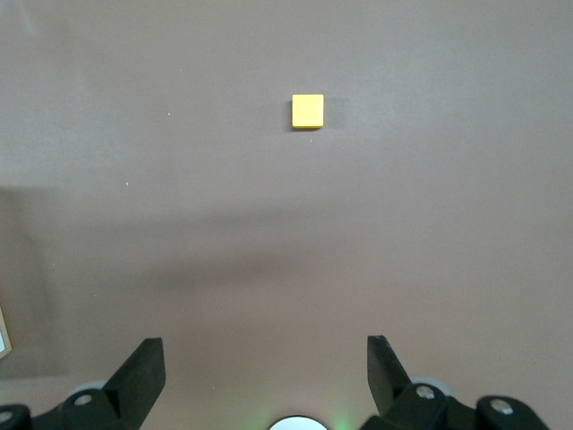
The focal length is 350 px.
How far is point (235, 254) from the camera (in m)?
0.653
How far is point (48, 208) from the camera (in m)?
0.656
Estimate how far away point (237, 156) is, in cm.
61.9
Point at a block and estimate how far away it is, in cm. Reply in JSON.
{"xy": [307, 105], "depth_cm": 56.0}
